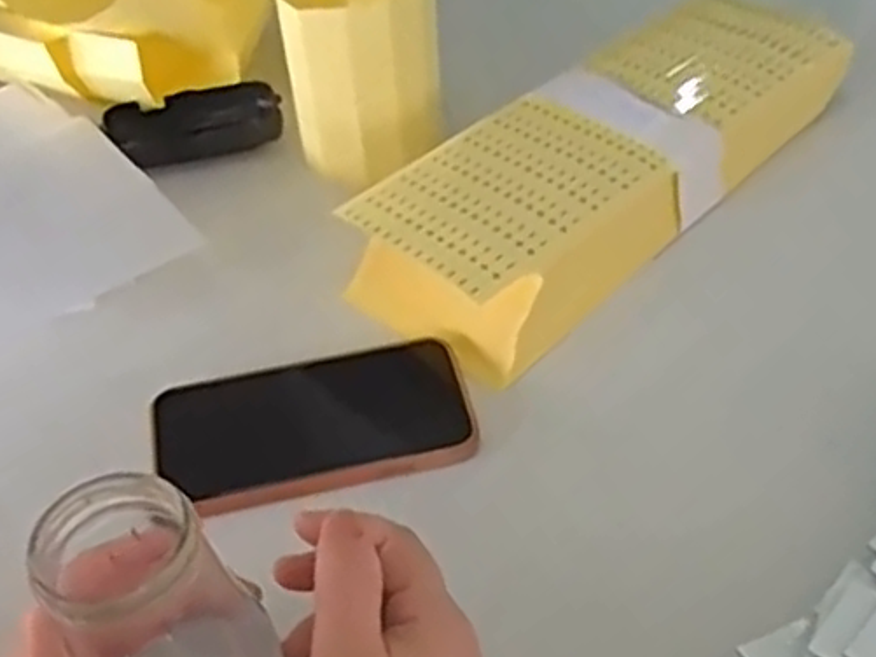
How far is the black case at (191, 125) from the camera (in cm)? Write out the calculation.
Edges: (105, 135), (281, 102)
Real size across the line of sight ≈ 11.6 cm
Apparent size = √((281 − 105)² + (135 − 102)²) = 179 px
Focal length ≈ 1040 px
Depth = focal length × real size / apparent size = 1040 × 11.6 / 179 = 67.4 cm
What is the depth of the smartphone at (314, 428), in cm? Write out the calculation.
Edges: (154, 461), (466, 392)
Real size across the line of sight ≈ 15.5 cm
Apparent size = √((466 − 154)² + (461 − 392)²) = 320 px
Depth = focal length × real size / apparent size = 1040 × 15.5 / 320 = 50.4 cm
